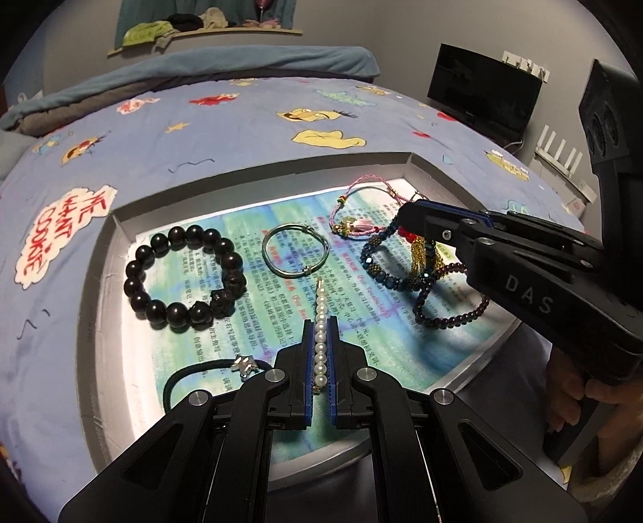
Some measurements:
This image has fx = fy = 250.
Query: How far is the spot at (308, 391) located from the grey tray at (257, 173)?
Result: 166 mm.
